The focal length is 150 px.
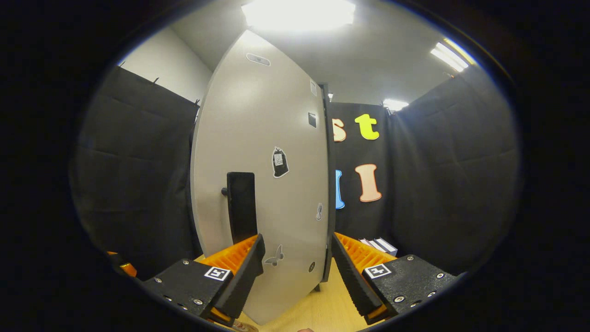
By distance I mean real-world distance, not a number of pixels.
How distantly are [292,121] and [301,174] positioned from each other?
126mm

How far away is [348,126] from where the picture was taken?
111.7 cm

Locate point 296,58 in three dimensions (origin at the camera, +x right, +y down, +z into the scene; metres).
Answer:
(0.004, -1.878, 1.611)

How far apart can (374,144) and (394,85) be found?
1.722m

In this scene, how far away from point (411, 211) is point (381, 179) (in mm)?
367

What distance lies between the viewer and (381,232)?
871 millimetres

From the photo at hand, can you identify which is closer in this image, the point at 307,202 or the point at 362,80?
the point at 307,202

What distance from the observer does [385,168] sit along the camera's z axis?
3.224ft

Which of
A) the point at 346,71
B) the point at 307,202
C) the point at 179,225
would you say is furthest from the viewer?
the point at 346,71

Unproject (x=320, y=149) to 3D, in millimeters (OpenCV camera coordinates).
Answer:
(67, -63, 402)

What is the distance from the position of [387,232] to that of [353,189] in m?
0.486

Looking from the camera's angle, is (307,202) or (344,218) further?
(344,218)

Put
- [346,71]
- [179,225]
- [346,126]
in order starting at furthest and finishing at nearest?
[346,71] → [346,126] → [179,225]

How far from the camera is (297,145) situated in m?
0.302

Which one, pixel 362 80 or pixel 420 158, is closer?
pixel 420 158

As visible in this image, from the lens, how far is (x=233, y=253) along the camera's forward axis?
3.78 inches

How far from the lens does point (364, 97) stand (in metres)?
2.116

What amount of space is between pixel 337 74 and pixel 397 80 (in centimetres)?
99.6

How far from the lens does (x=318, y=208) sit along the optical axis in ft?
1.222

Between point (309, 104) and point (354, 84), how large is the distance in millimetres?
2264

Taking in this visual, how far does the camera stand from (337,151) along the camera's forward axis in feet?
3.501

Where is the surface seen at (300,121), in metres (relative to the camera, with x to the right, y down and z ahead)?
(0.010, -0.121, 0.316)

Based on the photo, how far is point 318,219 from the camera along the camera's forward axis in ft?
1.217
